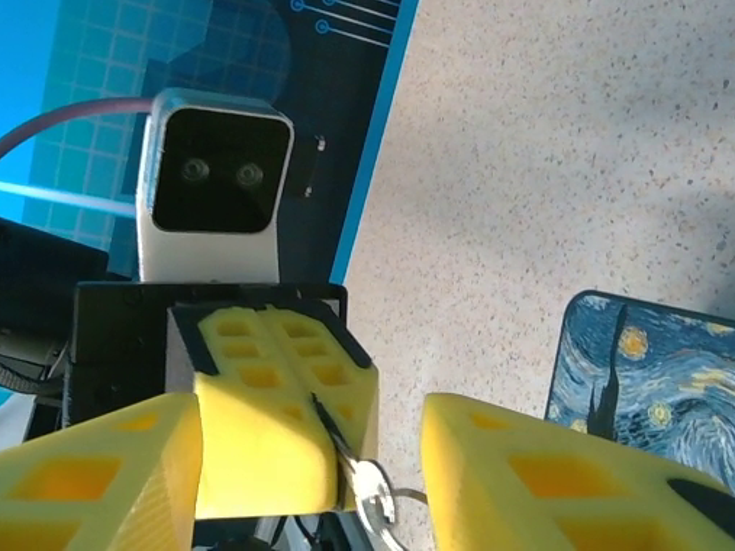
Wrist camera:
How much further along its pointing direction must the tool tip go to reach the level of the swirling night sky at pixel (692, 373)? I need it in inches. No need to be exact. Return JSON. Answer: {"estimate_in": 3}
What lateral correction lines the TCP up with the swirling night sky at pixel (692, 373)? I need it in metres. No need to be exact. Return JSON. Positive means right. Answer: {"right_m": 0.14}
